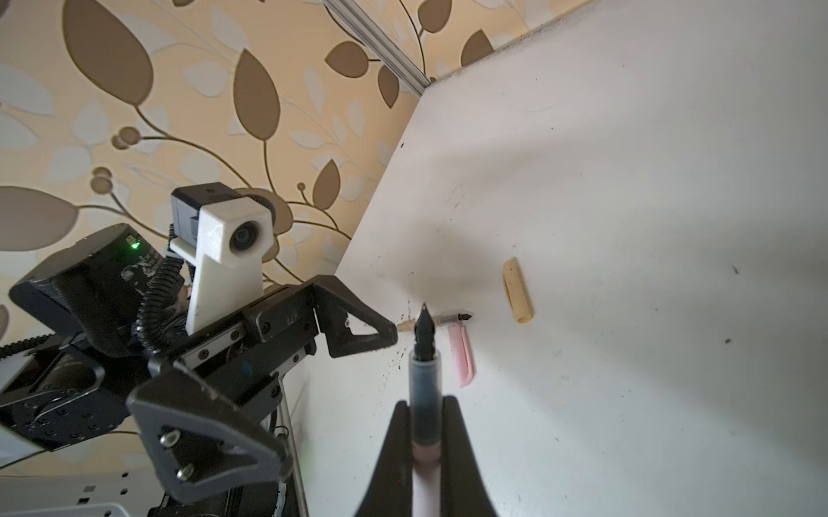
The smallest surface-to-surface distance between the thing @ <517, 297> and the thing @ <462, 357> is 5.8 cm.
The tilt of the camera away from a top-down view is 58 deg.
